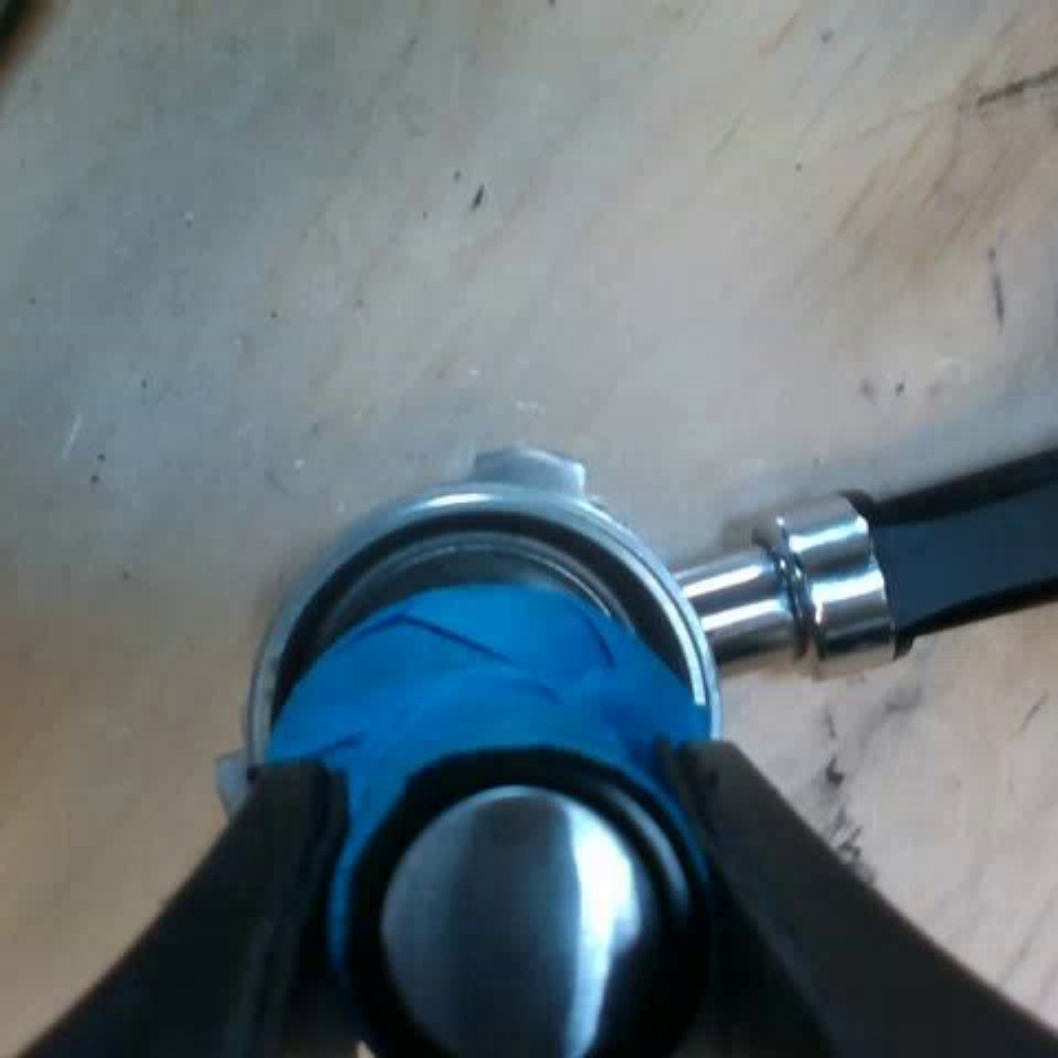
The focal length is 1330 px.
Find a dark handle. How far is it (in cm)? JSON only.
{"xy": [1045, 527], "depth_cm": 18.9}
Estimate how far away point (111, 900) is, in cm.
19.7
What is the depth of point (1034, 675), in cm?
21.3
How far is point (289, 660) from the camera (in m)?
0.163
